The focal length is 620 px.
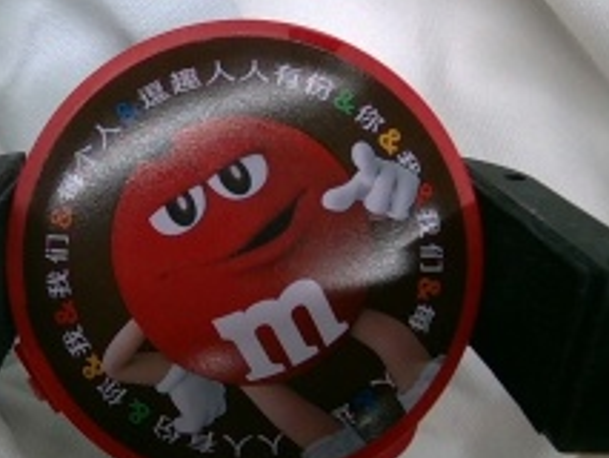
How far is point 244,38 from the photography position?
0.257ft

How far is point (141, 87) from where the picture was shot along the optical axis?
0.076m

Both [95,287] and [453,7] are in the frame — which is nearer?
[95,287]

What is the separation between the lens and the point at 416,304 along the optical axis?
3.29 inches

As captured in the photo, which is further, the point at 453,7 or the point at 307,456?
the point at 453,7

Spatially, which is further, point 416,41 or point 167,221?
point 416,41

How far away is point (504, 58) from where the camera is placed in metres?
0.163

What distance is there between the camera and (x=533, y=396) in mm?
87

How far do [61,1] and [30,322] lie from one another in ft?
0.350

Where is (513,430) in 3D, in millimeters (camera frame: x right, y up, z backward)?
(46, -46, -153)

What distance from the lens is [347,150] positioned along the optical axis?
0.266 feet

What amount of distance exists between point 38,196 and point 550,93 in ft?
0.433

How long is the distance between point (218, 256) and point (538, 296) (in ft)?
0.132

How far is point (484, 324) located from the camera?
0.312ft

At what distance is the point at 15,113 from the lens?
0.493 ft

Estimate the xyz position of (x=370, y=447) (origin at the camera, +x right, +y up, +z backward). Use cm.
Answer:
(0.8, -2.8, -8.2)

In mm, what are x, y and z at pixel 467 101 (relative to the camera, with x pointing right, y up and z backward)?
(40, 32, -163)

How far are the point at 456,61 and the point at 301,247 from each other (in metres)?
0.102

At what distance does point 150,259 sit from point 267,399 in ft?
0.075

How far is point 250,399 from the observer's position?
7.9cm
